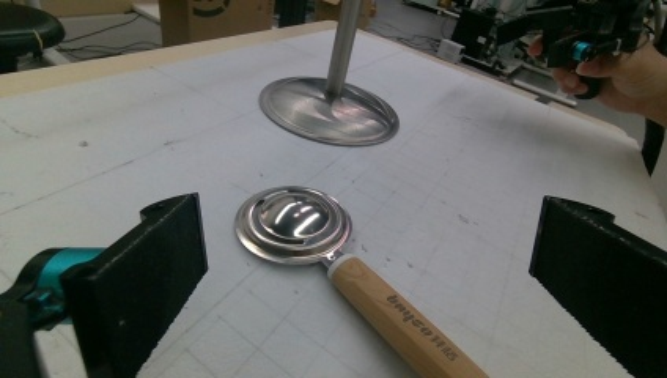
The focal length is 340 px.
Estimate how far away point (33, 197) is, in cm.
20.0
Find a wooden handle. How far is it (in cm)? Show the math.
Location: (401, 317)
Edge pixels: (389, 343), (417, 312)
Span in pixels = √((417 − 389)² + (343 − 312)²) = 42 px
Actual span ≈ 2.0 cm
Depth = focal length × actual span ÷ span in pixels = 340 × 2.0 ÷ 42 = 16.2 cm
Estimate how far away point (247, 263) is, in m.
0.19
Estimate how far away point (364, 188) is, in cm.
26.9
